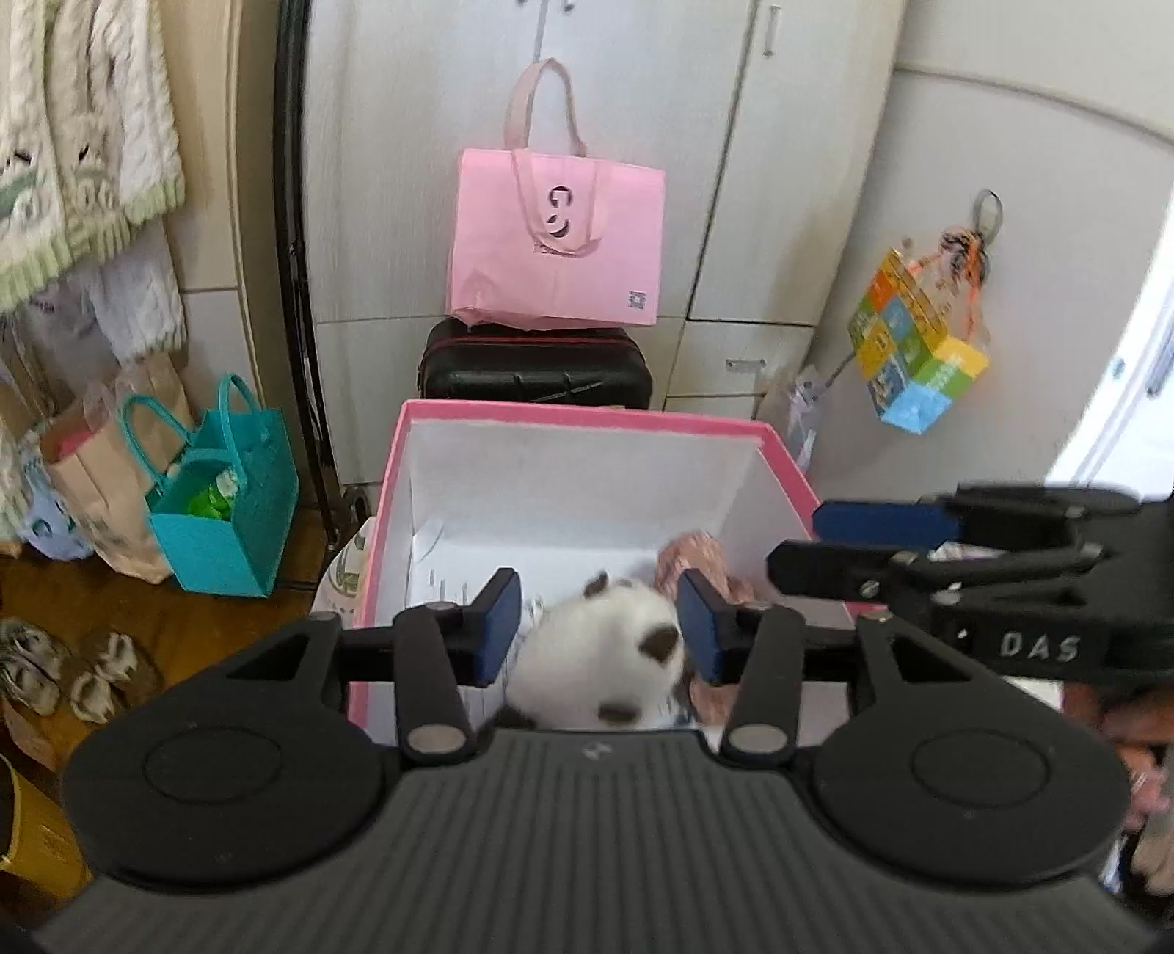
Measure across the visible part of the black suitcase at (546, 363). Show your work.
Real size: about 34.7 cm
Endpoints: (422, 357), (647, 369)
Apparent size = sqrt((647 - 422)^2 + (369 - 357)^2) = 225 px
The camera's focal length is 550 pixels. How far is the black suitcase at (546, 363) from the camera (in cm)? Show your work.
Distance = focal length * real size / apparent size = 550 * 34.7 / 225 = 84.8 cm
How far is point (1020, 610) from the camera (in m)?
0.09
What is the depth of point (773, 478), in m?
0.29
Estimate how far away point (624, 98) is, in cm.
74.4
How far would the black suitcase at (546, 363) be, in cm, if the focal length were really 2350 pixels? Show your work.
Distance = focal length * real size / apparent size = 2350 * 34.7 / 225 = 362.4 cm
